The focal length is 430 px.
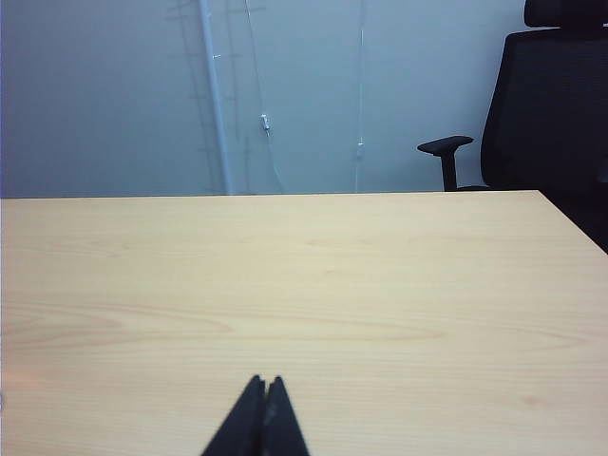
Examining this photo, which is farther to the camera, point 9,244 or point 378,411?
point 9,244

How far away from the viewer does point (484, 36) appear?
5.715 feet

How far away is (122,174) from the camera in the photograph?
209.2cm

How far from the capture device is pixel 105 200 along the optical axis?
802 mm

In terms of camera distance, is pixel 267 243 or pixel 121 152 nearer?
pixel 267 243

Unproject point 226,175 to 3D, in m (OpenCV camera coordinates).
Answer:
(-0.394, -0.244, 2.051)

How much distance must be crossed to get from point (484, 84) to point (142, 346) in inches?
71.24

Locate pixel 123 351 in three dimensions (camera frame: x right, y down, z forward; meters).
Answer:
(-0.169, 0.113, 0.395)

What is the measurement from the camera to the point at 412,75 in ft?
5.955

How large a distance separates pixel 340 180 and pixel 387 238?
1.446m

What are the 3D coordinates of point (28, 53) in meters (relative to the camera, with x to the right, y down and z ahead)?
(-1.228, -0.758, 1.891)

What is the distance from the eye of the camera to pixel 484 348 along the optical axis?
1.232 ft

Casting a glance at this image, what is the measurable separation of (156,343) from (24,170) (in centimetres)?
215.0

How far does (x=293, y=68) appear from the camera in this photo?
6.025ft

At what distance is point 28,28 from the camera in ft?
6.068

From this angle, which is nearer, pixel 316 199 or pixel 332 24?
pixel 316 199

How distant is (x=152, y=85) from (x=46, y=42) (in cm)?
48.2

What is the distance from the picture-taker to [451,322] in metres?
0.412

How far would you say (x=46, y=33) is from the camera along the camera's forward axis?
1.855m

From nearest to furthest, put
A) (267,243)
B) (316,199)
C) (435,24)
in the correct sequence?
(267,243) → (316,199) → (435,24)

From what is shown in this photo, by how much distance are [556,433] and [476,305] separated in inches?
6.06

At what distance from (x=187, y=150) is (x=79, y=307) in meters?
1.642

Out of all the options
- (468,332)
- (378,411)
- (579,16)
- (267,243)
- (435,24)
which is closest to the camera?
(378,411)
